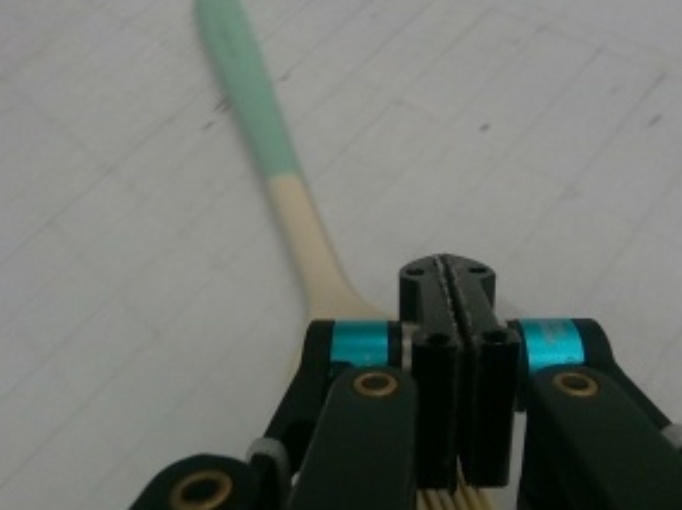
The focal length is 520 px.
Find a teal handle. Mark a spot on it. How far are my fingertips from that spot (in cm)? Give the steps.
Where the fingertips would meet: at (428, 312), depth ≈ 11.2 cm
Teal handle: at (230, 44), depth ≈ 18.1 cm
Forward = object depth - fingertip depth = 18.1 - 11.2 = 6.9 cm
Right of the fingertips ≈ -6.3 cm
Down from the fingertips ≈ -8.9 cm
Total distance = √(forward² + right² + down²) = √(6.9² + (-6.3)² + (-8.9)²) = 12.9 cm
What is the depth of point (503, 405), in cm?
7.6
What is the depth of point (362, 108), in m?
0.156
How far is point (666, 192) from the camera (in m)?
0.127
